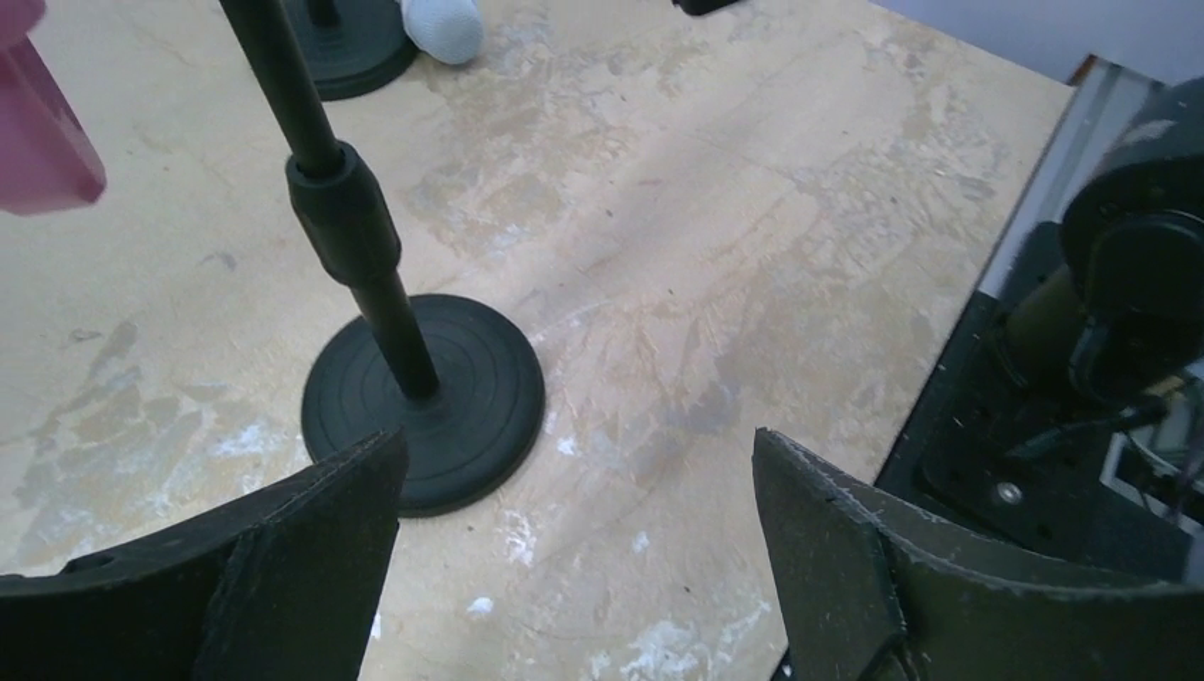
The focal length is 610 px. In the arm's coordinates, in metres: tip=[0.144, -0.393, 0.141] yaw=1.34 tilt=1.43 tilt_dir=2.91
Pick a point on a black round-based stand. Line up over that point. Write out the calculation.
Black round-based stand: at (470, 429)
Where the gripper would land: (579, 572)
Error right in the image ≈ -0.049 m
Error up in the image ≈ 0.057 m
Image right, in the arm's axes = (cos(yaw), sin(yaw)) = (cos(1.34), sin(1.34)) = (0.229, 0.973)
Image up, in the arm's axes = (-sin(yaw), cos(yaw)) = (-0.973, 0.229)
Move = error right × image right + error up × image up = -0.049 × (0.229, 0.973) + 0.057 × (-0.973, 0.229) = (-0.067, -0.035) m
Goal = tip + move = (0.144, -0.393) + (-0.067, -0.035) = (0.077, -0.428) m
Distance to move = √((-0.067)² + (-0.035)²) = 0.076 m
Lined up already (within 0.02 m)? 0.076 ≥ 0.02, so no
